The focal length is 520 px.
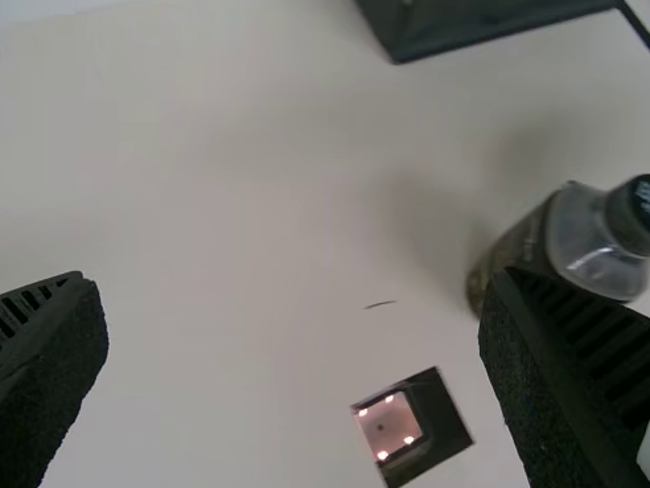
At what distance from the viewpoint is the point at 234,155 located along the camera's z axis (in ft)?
1.319

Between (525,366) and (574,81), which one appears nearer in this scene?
(525,366)

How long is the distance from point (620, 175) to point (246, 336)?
36.4 cm

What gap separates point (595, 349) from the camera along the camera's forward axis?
86mm

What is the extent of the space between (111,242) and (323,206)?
15.6 cm

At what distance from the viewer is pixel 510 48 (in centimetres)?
49.6

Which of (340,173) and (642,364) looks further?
(340,173)

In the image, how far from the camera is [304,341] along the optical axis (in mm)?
362

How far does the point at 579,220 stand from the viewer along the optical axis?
277 millimetres

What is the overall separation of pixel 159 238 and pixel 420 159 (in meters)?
0.219

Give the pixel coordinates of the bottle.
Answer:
[541,249]

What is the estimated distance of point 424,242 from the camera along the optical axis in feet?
1.330

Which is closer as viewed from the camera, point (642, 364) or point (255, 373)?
point (642, 364)

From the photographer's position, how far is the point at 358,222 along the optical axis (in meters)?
0.401

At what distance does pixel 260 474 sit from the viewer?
12.89 inches

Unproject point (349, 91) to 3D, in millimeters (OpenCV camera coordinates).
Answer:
(21, -131, 443)

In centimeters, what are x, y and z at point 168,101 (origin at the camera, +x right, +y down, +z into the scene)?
(-12.4, -11.3, 40.8)
